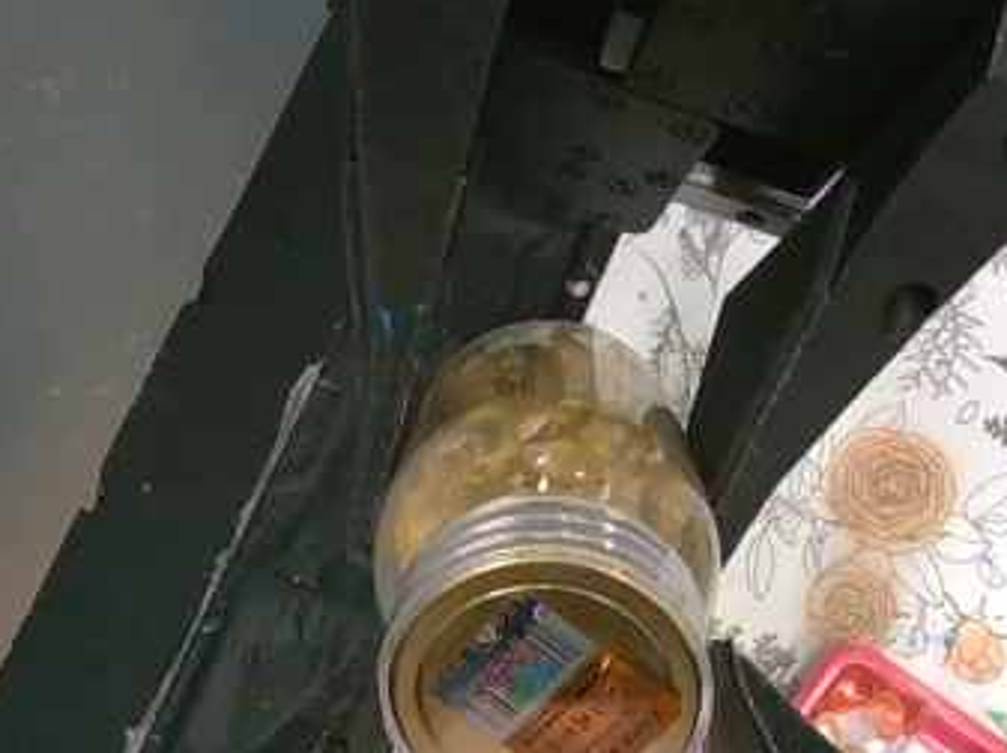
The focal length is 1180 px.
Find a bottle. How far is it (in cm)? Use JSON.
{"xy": [545, 527], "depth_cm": 13.7}
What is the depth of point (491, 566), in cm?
13.1
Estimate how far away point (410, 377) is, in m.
0.19
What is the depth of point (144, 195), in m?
0.42
